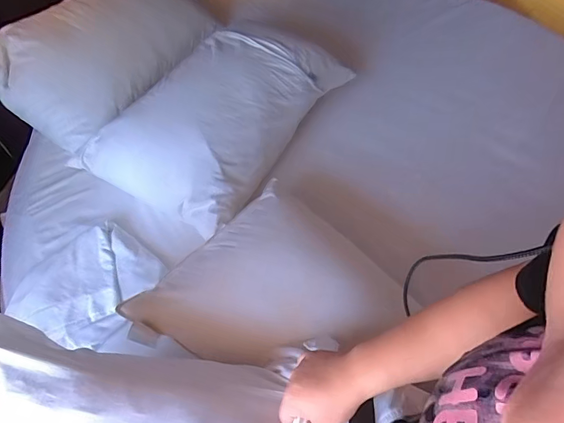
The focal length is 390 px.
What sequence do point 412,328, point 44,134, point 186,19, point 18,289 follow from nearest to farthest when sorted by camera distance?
point 412,328 < point 18,289 < point 44,134 < point 186,19

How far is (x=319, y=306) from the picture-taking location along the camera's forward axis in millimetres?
698

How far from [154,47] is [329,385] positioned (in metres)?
1.065

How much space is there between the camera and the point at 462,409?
0.727ft

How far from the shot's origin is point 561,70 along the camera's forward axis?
149.7 cm

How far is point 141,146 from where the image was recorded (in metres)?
0.874

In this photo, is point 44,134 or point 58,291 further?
point 44,134

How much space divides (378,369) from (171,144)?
65.5 centimetres

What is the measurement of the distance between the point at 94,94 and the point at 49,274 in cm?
48.5

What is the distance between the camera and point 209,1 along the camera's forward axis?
1400 millimetres

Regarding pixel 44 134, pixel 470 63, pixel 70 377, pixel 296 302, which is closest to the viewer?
pixel 70 377

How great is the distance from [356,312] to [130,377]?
15.18 inches

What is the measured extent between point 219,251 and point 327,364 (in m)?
0.360

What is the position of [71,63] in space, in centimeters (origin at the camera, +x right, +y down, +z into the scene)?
(-55.0, -38.7, 100.6)

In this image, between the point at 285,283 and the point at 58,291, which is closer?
the point at 285,283

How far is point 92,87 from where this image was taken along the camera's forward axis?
103.0 centimetres

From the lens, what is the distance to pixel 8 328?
551mm

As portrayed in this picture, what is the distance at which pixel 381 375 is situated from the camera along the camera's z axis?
416 millimetres

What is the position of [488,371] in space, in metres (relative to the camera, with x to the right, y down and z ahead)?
(0.121, 0.094, 0.226)

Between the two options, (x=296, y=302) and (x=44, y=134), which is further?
(x=44, y=134)

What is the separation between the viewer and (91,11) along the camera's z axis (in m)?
1.024

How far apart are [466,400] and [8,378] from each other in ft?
1.785

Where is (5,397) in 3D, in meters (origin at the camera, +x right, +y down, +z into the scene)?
(-0.354, 0.238, 0.493)
